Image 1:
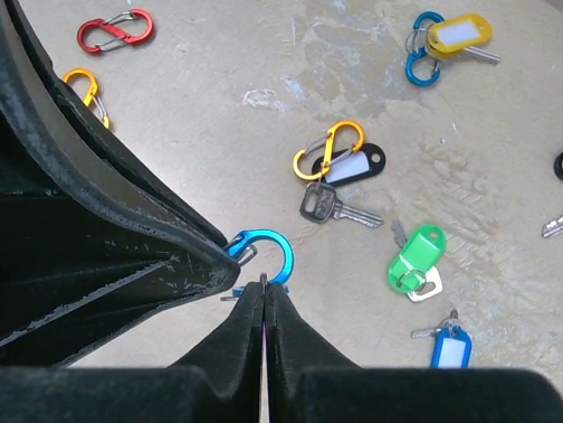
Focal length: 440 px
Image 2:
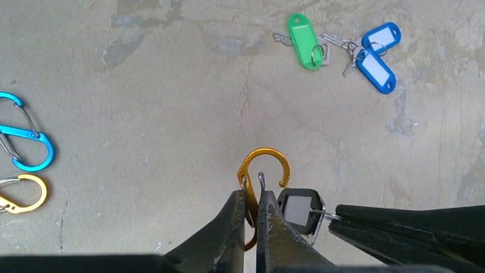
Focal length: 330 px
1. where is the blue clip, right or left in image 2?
left
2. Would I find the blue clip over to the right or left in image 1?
right
